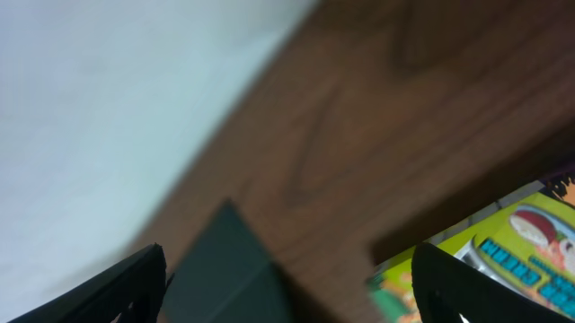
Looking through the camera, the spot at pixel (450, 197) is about nineteen centimetres away.
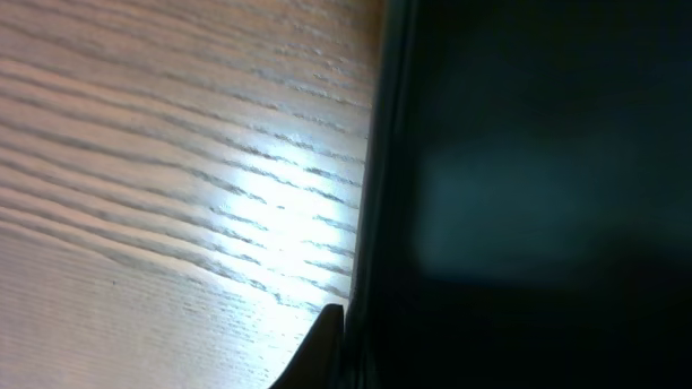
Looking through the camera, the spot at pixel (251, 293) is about seventeen centimetres away.
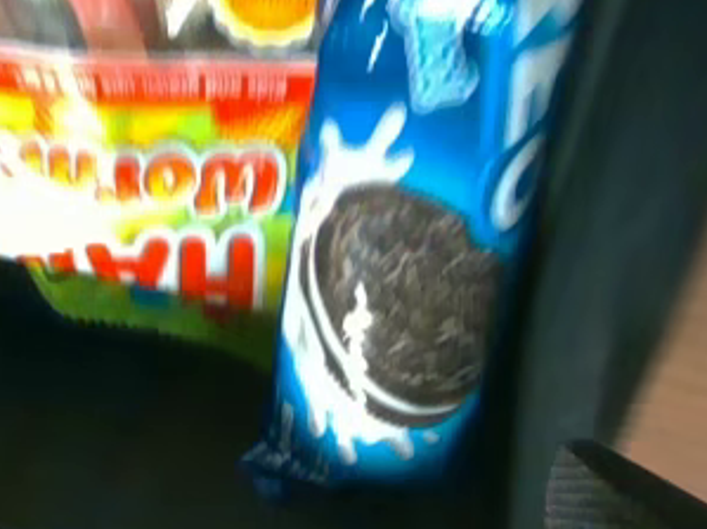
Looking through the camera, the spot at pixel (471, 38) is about thirteen centimetres away.
